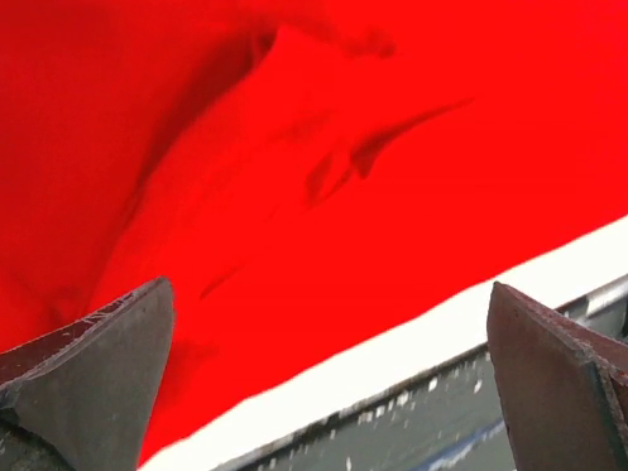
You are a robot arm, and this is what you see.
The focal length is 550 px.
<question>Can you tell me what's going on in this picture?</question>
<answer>Two dark gripper fingers are positioned over a wrinkled, bright red cloth, with a white strip and a scuffed dark grey surface beside it.</answer>
<question>Guess how far the red cloth located at (320,111) is from the lens. Round it.</question>
<answer>The depth is 24cm.</answer>
<question>I wonder if point (502,327) is further away from the camera than point (602,222). Write 1 for yes and 0 for no.</question>
<answer>0</answer>
<question>What depth does the camera see point (386,171) at? Round it.</question>
<answer>Roughly 27cm.</answer>
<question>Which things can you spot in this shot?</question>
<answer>I can see a red cloth, a white strip along its edge, a scuffed dark grey surface and two gripper fingers.</answer>
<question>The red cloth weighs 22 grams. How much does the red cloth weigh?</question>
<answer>The red cloth weighs 22 grams.</answer>
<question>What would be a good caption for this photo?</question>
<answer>A gripper hovering over rumpled red fabric.</answer>
